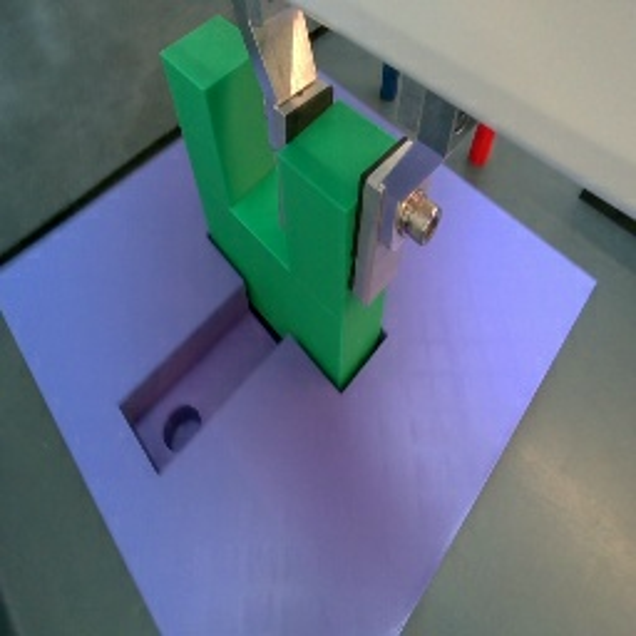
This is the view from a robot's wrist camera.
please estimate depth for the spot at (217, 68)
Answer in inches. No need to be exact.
Around 6 inches.
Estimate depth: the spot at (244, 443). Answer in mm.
Around 169 millimeters.
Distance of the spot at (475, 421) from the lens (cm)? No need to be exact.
Around 17 centimeters.
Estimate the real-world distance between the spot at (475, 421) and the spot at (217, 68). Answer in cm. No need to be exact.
Around 15 centimeters.
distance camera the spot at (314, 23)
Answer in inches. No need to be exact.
Around 16 inches.
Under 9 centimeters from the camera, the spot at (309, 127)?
No.
